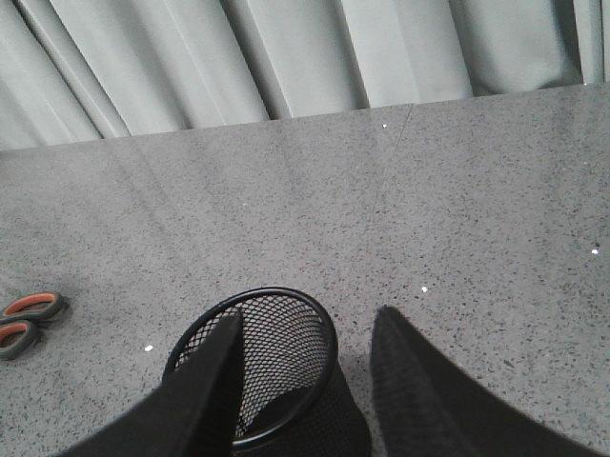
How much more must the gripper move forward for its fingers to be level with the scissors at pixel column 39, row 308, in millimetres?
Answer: Around 313 mm
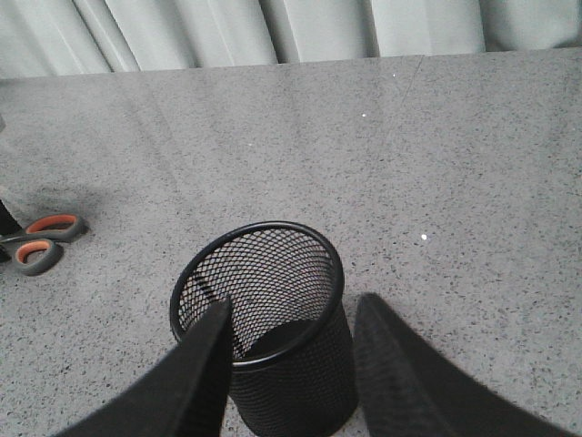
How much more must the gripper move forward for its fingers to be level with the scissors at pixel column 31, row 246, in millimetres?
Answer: Around 310 mm
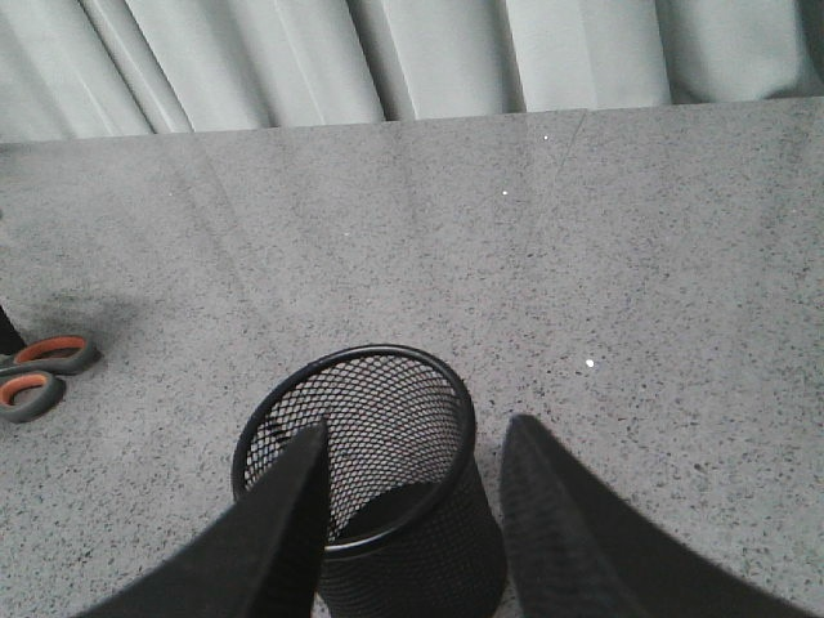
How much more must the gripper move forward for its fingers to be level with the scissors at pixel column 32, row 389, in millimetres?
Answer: Around 308 mm
